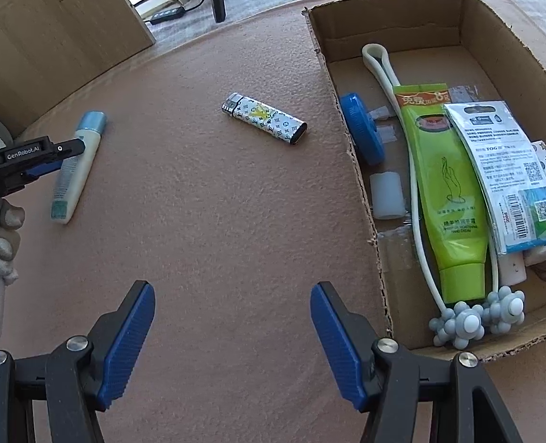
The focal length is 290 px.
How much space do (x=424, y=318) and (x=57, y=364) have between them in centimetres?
18.4

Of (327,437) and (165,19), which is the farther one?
(165,19)

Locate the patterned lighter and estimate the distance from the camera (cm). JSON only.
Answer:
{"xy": [263, 123], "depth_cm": 23.4}

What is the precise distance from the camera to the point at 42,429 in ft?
0.635

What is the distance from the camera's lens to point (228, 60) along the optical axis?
0.961 ft

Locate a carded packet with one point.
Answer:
(502,175)

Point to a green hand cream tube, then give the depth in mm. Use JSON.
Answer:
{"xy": [445, 184], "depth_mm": 161}

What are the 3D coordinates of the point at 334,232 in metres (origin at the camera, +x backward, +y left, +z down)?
(-0.199, -0.042, 0.007)

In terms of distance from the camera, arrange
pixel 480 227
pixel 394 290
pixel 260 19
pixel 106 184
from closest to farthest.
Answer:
pixel 480 227, pixel 394 290, pixel 106 184, pixel 260 19

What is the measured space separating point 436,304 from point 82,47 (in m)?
0.544

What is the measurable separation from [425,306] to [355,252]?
2.34 inches

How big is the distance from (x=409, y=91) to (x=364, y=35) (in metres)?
0.076

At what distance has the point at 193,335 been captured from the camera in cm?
19.9

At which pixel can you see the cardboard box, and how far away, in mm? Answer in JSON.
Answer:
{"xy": [349, 146], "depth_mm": 146}

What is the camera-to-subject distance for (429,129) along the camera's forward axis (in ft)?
0.565

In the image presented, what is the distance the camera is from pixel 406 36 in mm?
215

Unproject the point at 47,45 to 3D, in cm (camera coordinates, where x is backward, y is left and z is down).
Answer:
(-30.6, 35.3, -28.8)

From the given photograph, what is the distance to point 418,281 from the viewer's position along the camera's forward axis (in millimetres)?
168

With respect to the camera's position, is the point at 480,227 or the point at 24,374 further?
the point at 480,227

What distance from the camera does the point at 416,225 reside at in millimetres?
165

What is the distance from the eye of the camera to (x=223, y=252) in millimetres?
216
